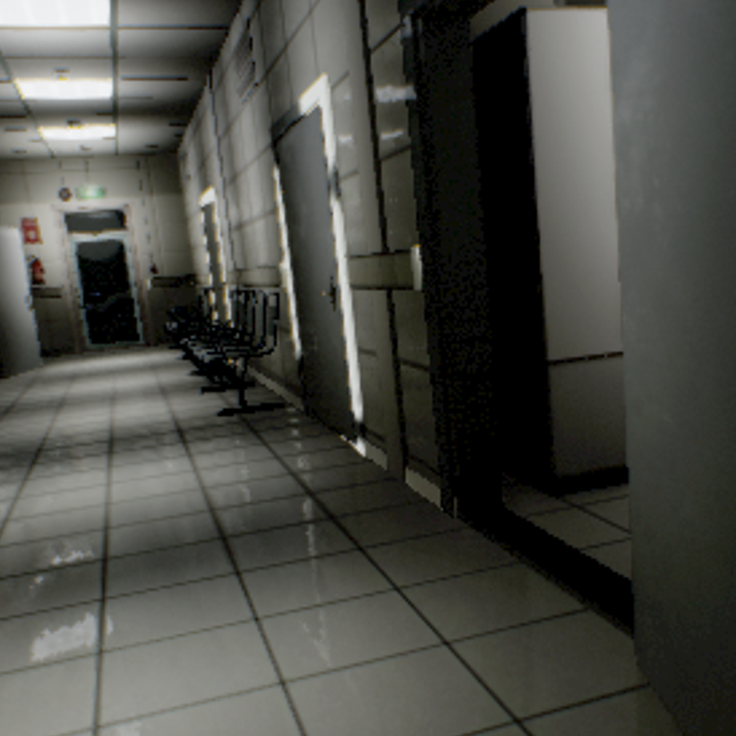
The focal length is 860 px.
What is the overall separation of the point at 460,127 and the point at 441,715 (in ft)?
7.74

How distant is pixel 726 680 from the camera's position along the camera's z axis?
1572mm

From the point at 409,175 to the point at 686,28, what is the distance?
7.73ft

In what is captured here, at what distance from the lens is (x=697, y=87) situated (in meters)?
1.52

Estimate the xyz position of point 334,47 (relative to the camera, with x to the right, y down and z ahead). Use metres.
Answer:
(-0.16, -1.71, 4.80)

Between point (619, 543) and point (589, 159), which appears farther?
point (589, 159)

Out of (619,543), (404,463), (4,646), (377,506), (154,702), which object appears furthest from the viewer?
(404,463)

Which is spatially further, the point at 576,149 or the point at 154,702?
the point at 576,149

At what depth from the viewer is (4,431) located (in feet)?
24.9

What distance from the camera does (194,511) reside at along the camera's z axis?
14.3ft

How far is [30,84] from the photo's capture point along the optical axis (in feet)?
31.7

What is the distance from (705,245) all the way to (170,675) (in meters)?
1.94

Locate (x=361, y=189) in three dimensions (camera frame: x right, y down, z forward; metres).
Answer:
(-0.02, -0.90, 4.53)

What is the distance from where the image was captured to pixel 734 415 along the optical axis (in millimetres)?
1450

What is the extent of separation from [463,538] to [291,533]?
803mm

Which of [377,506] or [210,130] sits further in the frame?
[210,130]

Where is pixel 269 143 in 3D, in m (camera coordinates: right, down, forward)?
(-0.74, -1.74, 7.00)

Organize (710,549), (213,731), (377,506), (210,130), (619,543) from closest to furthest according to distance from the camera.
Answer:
(710,549)
(213,731)
(619,543)
(377,506)
(210,130)

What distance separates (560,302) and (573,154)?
2.09 feet

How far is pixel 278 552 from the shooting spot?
358cm

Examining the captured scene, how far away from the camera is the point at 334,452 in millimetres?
5393

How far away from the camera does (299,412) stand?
23.1 ft

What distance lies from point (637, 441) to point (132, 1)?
6.36m
